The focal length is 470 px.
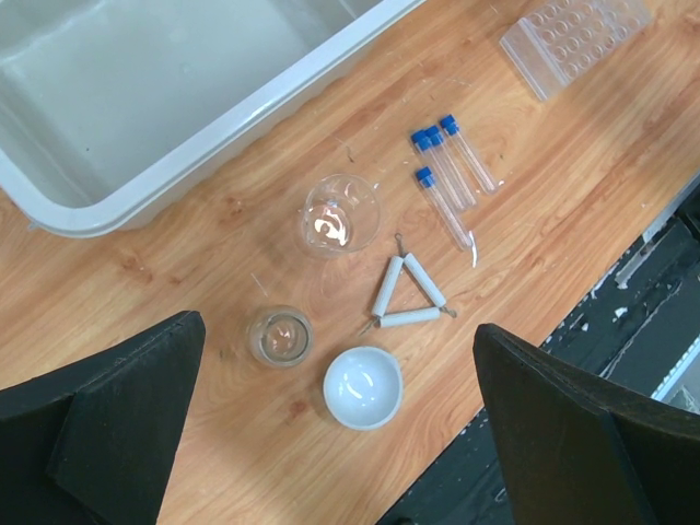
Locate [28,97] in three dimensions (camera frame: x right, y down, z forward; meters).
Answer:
(-0.246, -0.126, 0.352)

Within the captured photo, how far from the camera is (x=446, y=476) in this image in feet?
1.327

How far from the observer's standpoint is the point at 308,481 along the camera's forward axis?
37.6 cm

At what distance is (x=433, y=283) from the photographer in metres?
0.413

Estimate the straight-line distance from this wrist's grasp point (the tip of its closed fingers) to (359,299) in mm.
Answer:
255

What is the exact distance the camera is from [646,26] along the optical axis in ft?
1.704

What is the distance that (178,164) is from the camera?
237 millimetres

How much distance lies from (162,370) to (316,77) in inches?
7.98

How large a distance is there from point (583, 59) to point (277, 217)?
13.32 inches

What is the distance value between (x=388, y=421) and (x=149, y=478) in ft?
1.022

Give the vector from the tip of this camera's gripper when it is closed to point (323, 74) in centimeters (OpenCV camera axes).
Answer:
(-1.1, -12.7, 12.1)

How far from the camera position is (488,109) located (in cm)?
45.7

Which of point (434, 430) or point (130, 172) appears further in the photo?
point (434, 430)

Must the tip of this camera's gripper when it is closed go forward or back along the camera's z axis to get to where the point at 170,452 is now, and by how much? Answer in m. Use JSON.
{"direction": "back", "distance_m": 0.027}

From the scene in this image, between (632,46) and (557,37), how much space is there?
0.357 feet

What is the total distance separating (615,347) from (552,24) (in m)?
0.328

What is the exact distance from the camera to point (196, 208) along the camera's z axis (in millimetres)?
377

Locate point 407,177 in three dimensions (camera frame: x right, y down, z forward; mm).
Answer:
(51, -76, 427)

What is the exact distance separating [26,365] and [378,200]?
303 millimetres

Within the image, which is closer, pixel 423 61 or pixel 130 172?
pixel 130 172

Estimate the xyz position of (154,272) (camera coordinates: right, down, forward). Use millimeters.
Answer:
(-153, 8, 364)

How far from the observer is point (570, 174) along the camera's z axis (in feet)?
1.547

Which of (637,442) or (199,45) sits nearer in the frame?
(637,442)

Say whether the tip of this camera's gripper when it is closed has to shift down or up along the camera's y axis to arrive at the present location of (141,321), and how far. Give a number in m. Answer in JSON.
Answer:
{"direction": "down", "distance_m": 0.025}

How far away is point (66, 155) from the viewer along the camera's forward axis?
0.354 m

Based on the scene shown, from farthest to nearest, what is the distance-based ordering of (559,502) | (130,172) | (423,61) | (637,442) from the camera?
(423,61)
(130,172)
(559,502)
(637,442)

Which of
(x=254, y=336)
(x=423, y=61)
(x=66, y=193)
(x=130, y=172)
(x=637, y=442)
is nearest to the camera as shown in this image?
(x=637, y=442)
